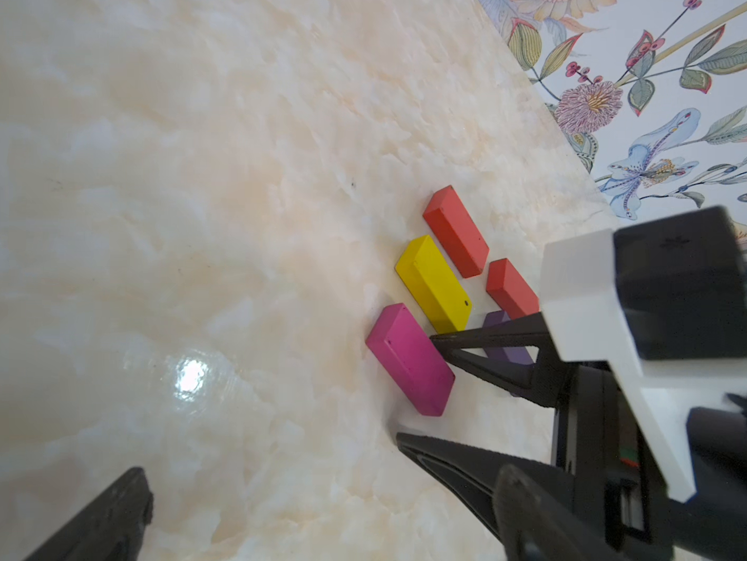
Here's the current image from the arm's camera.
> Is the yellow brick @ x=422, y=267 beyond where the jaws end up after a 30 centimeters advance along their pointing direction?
no
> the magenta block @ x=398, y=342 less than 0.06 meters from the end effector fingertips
no
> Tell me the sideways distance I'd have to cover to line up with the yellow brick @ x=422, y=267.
right: 2.4 inches
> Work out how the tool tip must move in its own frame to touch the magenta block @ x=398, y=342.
right: 1.6 inches / down: 0.9 inches / forward: 3.8 inches
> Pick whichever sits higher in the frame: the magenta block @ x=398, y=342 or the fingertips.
the magenta block @ x=398, y=342
